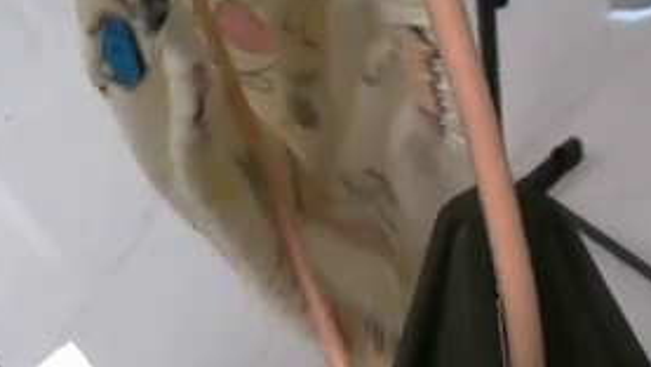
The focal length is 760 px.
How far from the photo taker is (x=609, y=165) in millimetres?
1283

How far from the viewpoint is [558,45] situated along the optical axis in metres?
1.473

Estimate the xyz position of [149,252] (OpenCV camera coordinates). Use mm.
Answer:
(-298, 121, 1351)

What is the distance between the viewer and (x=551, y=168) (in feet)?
4.175

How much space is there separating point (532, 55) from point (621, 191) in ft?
1.195

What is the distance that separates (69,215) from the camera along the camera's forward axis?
56.58 inches

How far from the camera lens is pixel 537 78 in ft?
4.711

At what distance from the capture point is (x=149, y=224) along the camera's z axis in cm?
139.0

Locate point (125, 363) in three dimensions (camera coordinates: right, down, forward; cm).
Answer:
(-31.1, 28.5, 123.0)

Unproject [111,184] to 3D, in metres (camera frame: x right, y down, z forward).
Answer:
(-0.388, 0.004, 1.462)

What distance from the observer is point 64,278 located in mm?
1354

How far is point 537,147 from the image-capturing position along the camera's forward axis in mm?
1342

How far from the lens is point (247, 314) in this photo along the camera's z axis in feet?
4.062
